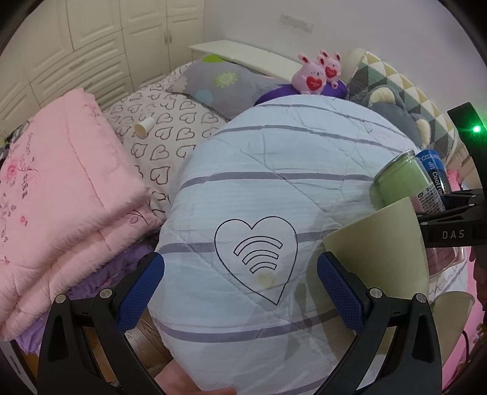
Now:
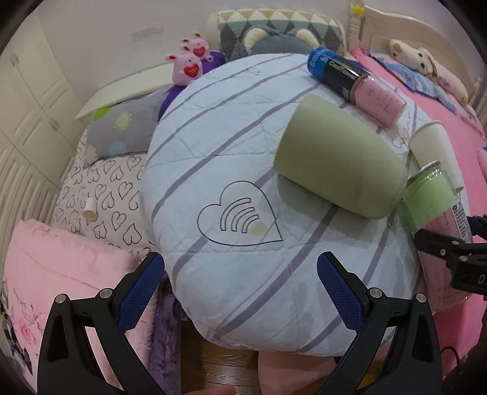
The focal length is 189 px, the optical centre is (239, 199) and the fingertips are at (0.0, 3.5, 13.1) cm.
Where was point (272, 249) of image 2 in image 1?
[261, 305]
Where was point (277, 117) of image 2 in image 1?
[359, 187]
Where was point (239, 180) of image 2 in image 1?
[286, 220]
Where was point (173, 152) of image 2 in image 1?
[248, 142]
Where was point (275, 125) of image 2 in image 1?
[353, 193]
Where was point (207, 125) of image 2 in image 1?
[297, 143]
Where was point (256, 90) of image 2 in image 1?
[359, 146]
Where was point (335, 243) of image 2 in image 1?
[313, 341]
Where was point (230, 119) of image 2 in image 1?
[319, 155]
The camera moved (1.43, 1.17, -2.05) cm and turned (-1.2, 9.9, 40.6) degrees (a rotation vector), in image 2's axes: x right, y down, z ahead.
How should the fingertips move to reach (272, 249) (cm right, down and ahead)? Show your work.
In image 1: (261, 305)
Lens distortion: too large to triangulate
Estimated depth ≈ 14.3 cm
Right of the camera ≈ 2.6 cm
Down from the camera ≈ 3.9 cm
Offset = (right, down, depth) − fingertips = (2.6, 3.9, 14.3) − (0.0, 3.5, 13.1) = (2.6, 0.4, 1.2) cm
Would the fingertips close on that exact spot? maybe
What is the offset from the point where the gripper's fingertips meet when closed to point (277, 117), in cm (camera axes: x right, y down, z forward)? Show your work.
In image 1: (359, 187)
Lens distortion: too large to triangulate
Estimated depth ≈ 21.6 cm
Right of the camera ≈ 4.8 cm
Down from the camera ≈ -10.3 cm
Offset = (right, down, depth) − fingertips = (4.8, -10.3, 21.6) − (0.0, 3.5, 13.1) = (4.8, -13.8, 8.5) cm
Would the fingertips close on that exact spot? no
